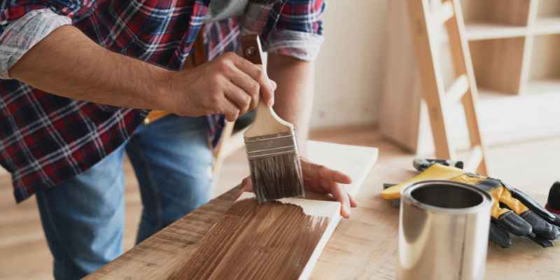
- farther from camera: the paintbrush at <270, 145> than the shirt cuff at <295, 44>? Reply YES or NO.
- NO
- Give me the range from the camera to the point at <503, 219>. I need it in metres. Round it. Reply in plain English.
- The point at <503, 219> lies at roughly 1.1 metres from the camera.
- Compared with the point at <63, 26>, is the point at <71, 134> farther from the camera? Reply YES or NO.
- YES
